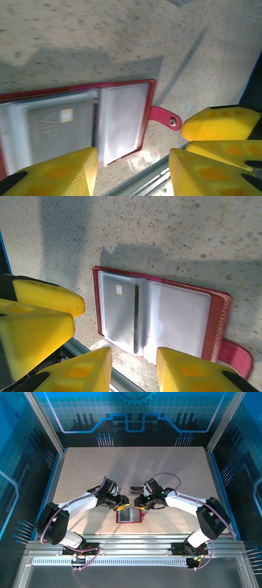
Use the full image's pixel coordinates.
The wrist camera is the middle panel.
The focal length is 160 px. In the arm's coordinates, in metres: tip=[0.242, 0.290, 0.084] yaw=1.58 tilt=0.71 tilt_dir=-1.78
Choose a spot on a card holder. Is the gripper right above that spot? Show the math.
Card holder: at (218, 318)
Going straight down, the gripper lands at: (181, 316)
Error right in the picture ≈ 0.029 m
Error up in the picture ≈ 0.007 m
Picture right, in the arm's axes = (cos(yaw), sin(yaw)) = (cos(1.58), sin(1.58)) = (-0.009, 1.000)
Picture up, in the arm's axes = (-sin(yaw), cos(yaw)) = (-1.000, -0.009)
Move = error right · picture right + error up · picture up = 0.029 · (-0.009, 1.000) + 0.007 · (-1.000, -0.009) = (-0.007, 0.029) m
New position = tip + move = (0.242, 0.290) + (-0.007, 0.029) = (0.235, 0.319) m
Distance to move = √((-0.007)² + 0.029²) = 0.030 m
Lined up (within 0.02 m)? 0.030 ≥ 0.02, so no
